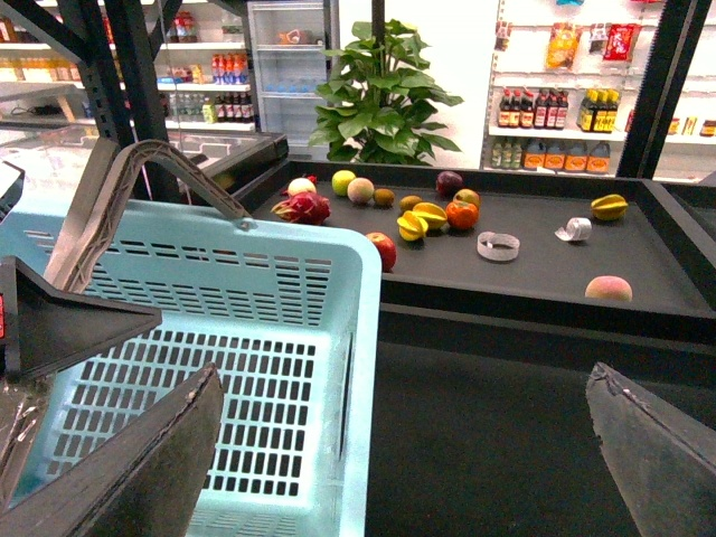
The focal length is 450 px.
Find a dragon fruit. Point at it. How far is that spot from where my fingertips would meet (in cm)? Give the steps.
Where the fingertips would meet: at (393, 374), depth ≈ 10.0 cm
Dragon fruit: at (307, 207), depth ≈ 115.6 cm
Ahead = object depth - fingertip depth = 115.6 - 10.0 = 105.6 cm
Right of the fingertips ≈ -14.1 cm
Down from the fingertips ≈ -19.5 cm
Distance = sqrt(ahead^2 + right^2 + down^2) = sqrt(105.6^2 + (-14.1)^2 + (-19.5)^2) = 108.3 cm
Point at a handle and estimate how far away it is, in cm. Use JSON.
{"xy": [78, 251], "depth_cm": 27.8}
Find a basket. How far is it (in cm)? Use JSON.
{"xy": [270, 301], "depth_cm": 49.1}
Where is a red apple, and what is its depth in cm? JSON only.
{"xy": [388, 246], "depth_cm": 98.4}
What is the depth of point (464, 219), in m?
1.174
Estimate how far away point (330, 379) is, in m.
0.504
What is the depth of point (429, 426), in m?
0.632
